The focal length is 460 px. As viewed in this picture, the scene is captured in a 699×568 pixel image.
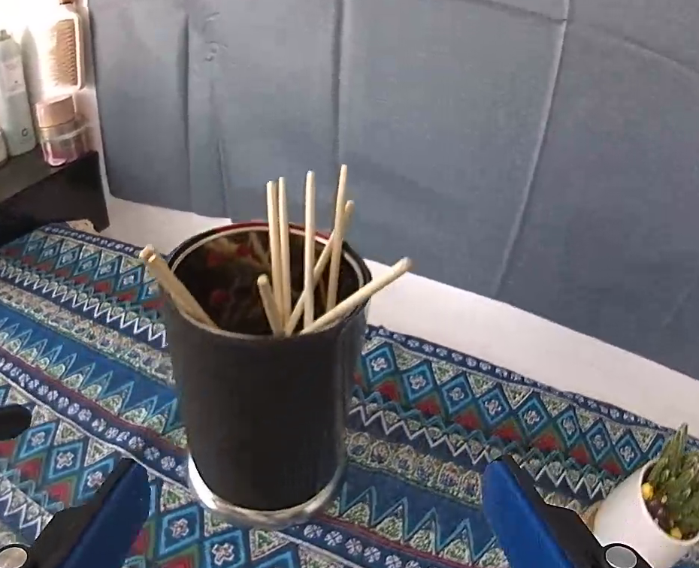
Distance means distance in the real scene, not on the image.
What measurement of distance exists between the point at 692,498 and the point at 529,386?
0.661 feet

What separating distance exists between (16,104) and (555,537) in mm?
856

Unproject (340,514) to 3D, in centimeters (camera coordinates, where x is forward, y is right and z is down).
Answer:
(28.8, -0.4, 15.6)

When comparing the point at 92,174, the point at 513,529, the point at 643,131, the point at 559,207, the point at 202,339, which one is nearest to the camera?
the point at 513,529

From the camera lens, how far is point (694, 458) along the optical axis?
0.715 ft

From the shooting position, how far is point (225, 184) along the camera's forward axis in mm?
563

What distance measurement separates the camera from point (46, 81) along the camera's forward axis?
0.567 metres

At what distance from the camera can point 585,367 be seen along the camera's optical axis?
0.474 m

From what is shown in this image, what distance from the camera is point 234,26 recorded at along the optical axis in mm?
444

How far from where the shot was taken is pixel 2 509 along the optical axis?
235mm

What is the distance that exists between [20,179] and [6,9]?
33.5 centimetres

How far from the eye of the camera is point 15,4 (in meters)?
0.504

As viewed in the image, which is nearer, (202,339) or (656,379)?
(202,339)

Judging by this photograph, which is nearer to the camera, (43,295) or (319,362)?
(319,362)

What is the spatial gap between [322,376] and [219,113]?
41.5cm

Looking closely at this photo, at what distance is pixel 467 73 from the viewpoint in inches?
15.32

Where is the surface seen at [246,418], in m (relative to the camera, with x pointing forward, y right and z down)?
(0.215, -0.050, 0.065)

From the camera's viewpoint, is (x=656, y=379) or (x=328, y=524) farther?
(x=656, y=379)

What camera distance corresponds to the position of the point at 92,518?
7.4 centimetres

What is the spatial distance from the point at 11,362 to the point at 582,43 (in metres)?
0.599

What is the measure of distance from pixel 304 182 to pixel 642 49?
1.271 ft

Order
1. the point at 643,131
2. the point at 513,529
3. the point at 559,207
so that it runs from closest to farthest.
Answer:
the point at 513,529 < the point at 643,131 < the point at 559,207

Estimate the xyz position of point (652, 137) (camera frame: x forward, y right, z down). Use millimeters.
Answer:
(343, 278, -142)
